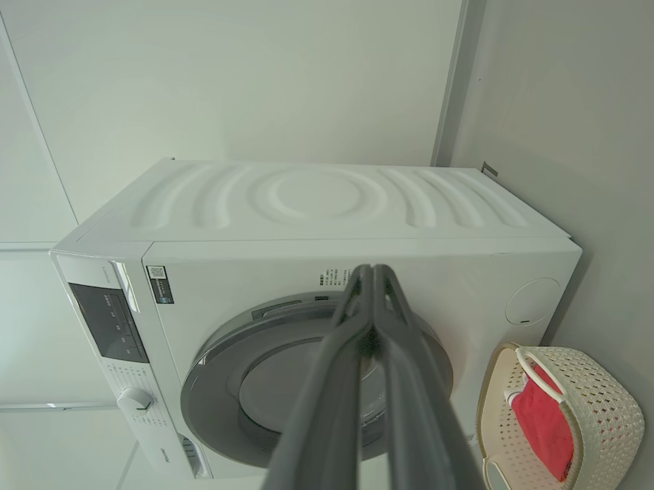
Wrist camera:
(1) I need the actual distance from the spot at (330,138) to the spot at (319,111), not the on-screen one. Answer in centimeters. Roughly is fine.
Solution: 6 centimeters
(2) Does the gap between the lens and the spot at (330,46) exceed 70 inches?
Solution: no
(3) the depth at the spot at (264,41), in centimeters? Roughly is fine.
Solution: 76 centimeters
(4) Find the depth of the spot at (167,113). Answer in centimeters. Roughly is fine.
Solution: 81 centimeters
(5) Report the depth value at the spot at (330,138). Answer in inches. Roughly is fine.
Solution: 33 inches
